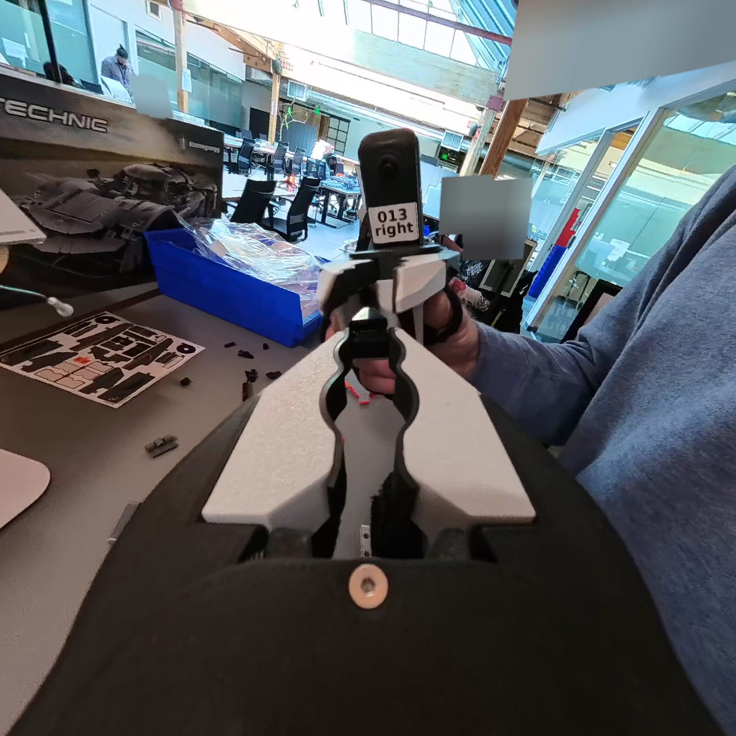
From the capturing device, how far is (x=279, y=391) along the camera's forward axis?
0.315 feet

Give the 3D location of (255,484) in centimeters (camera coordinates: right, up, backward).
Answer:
(-2.4, -2.5, -6.9)

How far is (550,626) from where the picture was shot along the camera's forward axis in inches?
1.78

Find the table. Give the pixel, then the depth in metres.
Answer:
[93,499], 0.267 metres

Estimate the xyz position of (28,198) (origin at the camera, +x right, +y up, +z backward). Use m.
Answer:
(-0.419, 0.210, -0.395)

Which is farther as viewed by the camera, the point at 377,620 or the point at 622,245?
the point at 622,245

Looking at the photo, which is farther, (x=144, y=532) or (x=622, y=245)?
(x=622, y=245)

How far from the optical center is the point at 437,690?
0.040 metres

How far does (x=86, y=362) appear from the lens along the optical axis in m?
0.389

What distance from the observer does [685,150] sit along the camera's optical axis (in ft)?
9.266

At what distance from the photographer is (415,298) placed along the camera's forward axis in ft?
0.485

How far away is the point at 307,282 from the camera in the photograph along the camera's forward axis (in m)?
0.553

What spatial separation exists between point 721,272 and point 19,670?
0.495 m

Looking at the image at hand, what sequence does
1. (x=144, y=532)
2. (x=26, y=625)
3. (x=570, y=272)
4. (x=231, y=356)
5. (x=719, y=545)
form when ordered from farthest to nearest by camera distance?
(x=570, y=272), (x=231, y=356), (x=26, y=625), (x=719, y=545), (x=144, y=532)

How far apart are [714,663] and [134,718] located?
24.8cm

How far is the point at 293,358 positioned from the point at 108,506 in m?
0.293

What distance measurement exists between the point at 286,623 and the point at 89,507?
31.3 centimetres

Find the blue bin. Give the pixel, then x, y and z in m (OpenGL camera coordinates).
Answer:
[221,287], at (-0.234, 0.129, -0.509)

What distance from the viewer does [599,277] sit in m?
3.329
